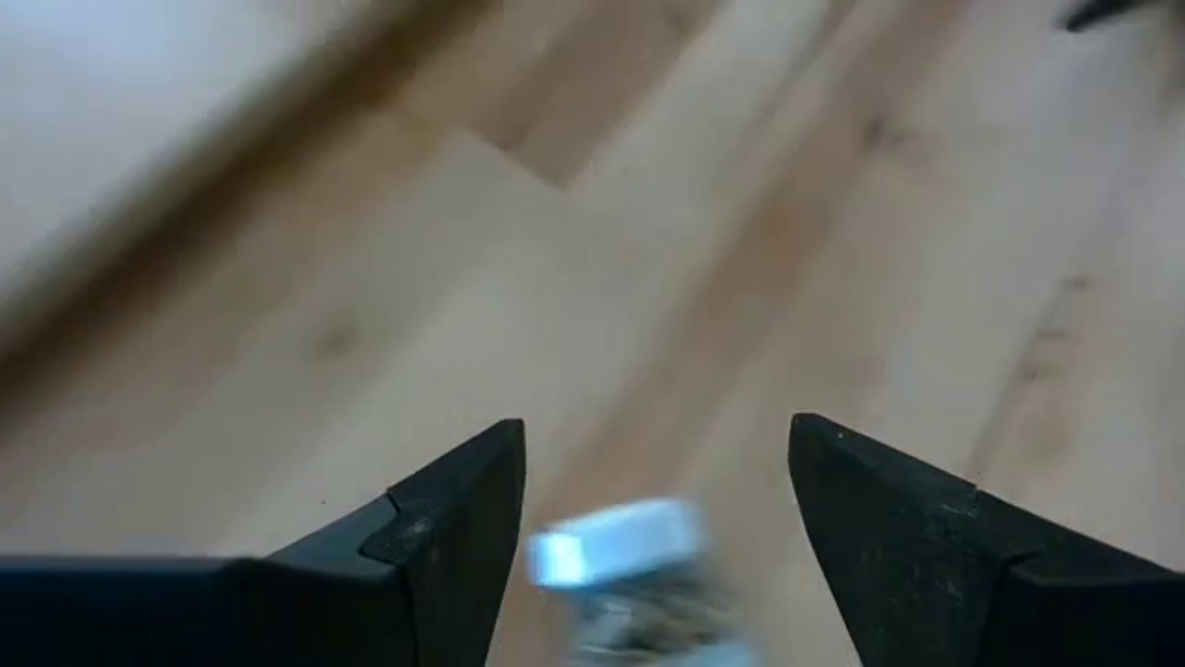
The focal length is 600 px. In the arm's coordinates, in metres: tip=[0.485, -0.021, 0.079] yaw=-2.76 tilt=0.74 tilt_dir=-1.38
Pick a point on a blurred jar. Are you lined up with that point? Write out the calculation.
Blurred jar: at (621, 566)
Going straight down, the gripper lands at: (588, 496)
Offset right in the picture ≈ 0.009 m
Offset up in the picture ≈ -0.020 m
Picture right, in the arm's axes = (cos(yaw), sin(yaw)) = (cos(-2.76), sin(-2.76)) = (-0.928, -0.372)
Picture up, in the arm's axes = (-sin(yaw), cos(yaw)) = (0.372, -0.928)
Move = offset right × picture right + offset up × picture up = 0.009 × (-0.928, -0.372) + (-0.020) × (0.372, -0.928) = (-0.016, 0.015) m
Goal = tip + move = (0.485, -0.021) + (-0.016, 0.015) = (0.469, -0.006) m
Distance to move = √((-0.016)² + 0.015²) = 0.022 m
Lined up (within 0.02 m)? 0.022 ≥ 0.02, so no
